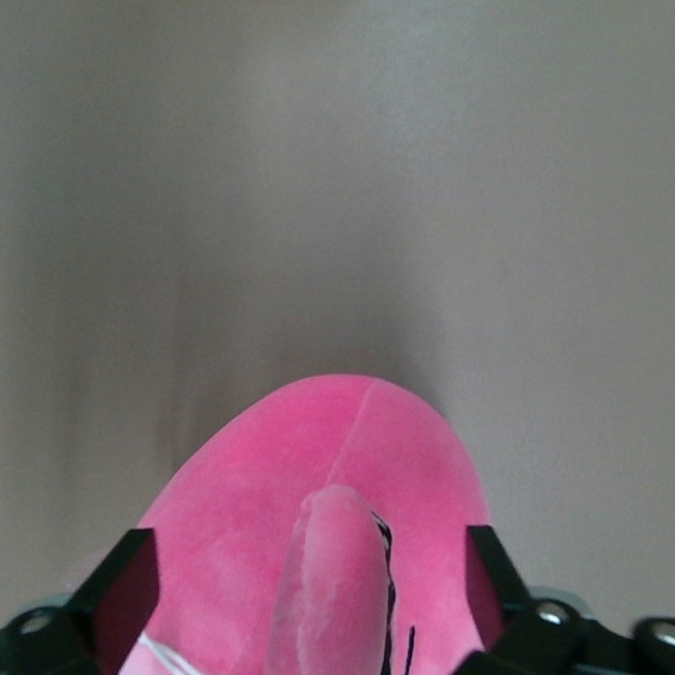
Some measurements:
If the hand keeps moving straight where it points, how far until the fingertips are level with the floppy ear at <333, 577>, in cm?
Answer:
1.1 centimeters.
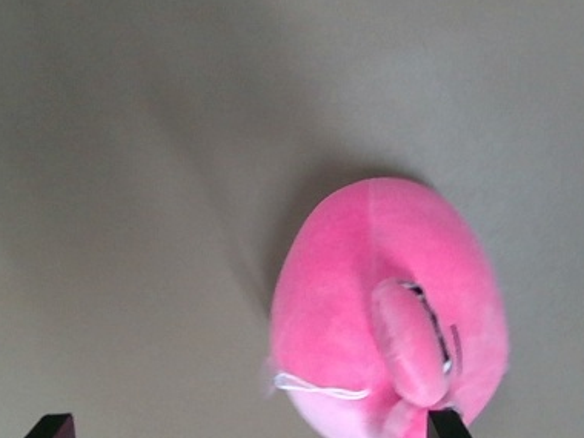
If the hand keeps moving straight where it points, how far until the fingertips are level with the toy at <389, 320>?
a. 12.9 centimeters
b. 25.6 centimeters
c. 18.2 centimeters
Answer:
a.
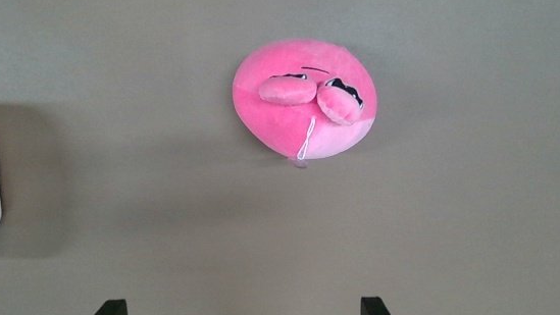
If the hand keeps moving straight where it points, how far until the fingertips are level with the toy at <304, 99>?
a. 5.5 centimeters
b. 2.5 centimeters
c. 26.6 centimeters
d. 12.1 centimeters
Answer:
c.
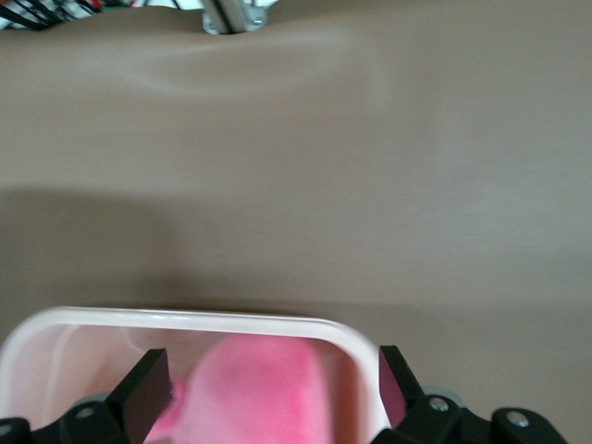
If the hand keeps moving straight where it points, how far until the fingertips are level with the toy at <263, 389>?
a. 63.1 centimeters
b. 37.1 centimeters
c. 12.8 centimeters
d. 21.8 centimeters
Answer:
c.
